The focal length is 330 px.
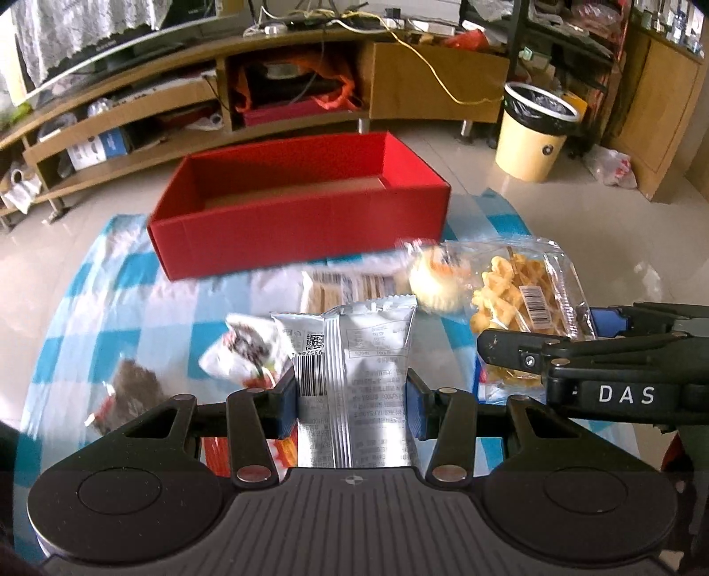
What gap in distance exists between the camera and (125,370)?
0.719 feet

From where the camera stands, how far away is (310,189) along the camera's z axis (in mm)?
405

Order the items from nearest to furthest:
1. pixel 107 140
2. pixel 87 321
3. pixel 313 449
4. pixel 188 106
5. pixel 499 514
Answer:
pixel 499 514 < pixel 313 449 < pixel 87 321 < pixel 107 140 < pixel 188 106

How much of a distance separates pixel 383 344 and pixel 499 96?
1044mm

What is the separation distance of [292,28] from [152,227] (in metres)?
0.81

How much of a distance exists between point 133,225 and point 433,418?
44.8 cm

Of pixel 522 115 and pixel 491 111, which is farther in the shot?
pixel 491 111

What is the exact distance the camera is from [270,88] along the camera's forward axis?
0.77 metres

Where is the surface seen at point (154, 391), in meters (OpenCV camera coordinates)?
(-0.155, 0.072, 0.217)

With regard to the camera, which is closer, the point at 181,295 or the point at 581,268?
the point at 181,295

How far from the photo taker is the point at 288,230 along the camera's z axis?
27.5 cm

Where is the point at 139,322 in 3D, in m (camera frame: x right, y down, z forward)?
(-0.204, 0.022, 0.268)

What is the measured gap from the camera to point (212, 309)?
0.918 feet

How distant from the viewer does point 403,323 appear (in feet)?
0.41

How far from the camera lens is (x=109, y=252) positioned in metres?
0.33

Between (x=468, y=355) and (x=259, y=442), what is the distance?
230 millimetres

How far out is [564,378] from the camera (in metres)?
0.09

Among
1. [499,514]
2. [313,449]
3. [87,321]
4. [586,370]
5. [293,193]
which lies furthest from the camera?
[293,193]

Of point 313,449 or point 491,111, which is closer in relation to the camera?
point 313,449

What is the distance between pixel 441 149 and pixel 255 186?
819mm

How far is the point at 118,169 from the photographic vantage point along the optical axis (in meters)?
0.74

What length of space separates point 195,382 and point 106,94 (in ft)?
3.06

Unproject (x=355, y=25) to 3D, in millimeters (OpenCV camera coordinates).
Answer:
(6, -752, 677)
